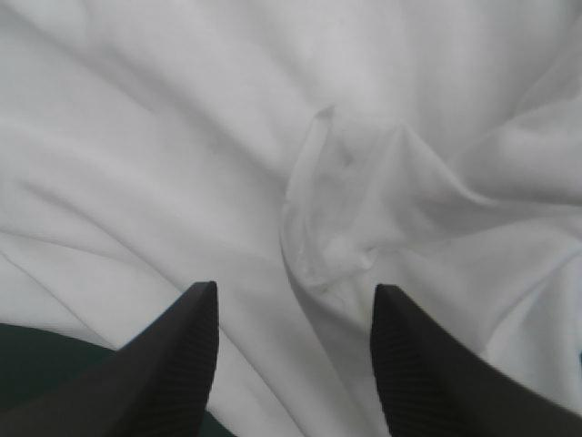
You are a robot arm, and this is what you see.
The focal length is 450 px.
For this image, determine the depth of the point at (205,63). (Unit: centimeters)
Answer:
16.3
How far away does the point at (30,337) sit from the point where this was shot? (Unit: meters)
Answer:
0.259
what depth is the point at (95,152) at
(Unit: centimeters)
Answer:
19.9
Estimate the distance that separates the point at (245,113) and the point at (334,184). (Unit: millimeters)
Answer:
44
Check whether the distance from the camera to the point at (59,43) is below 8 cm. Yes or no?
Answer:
no
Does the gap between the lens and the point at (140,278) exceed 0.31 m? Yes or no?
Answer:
no
